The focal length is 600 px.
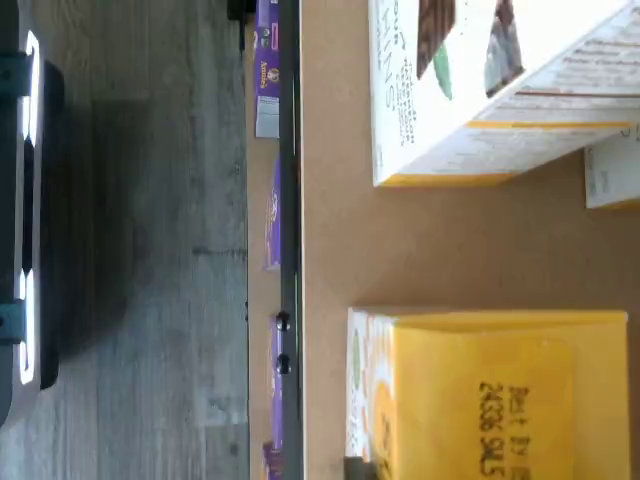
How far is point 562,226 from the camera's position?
0.26m

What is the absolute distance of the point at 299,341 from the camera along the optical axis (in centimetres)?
24.7

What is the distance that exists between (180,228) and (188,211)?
3.0 cm

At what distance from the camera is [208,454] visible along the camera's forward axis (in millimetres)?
924

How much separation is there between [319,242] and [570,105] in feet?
0.40

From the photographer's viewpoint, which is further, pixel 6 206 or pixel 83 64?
pixel 83 64

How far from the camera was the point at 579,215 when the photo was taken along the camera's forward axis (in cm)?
26.0

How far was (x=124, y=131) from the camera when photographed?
943mm

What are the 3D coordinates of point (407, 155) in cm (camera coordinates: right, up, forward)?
(2.6, 3.1, 19.8)

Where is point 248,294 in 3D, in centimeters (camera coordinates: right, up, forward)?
(-11.8, -6.4, 88.9)

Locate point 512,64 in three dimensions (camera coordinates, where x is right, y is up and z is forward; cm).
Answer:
(3.8, 3.8, 12.4)

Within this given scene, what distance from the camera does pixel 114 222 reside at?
92.9 cm

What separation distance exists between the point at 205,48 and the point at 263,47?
0.31 m

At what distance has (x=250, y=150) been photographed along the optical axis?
901mm

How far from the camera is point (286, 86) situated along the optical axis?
0.957ft

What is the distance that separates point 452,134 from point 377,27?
8.7cm

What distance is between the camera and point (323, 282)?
0.24 m

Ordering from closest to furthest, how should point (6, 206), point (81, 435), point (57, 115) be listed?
point (6, 206) → point (57, 115) → point (81, 435)

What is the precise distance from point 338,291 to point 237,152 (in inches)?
30.04

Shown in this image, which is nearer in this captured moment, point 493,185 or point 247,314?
point 493,185

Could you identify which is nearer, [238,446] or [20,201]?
[20,201]

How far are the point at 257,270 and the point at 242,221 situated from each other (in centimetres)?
10.8

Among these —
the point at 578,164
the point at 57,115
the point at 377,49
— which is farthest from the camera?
the point at 57,115
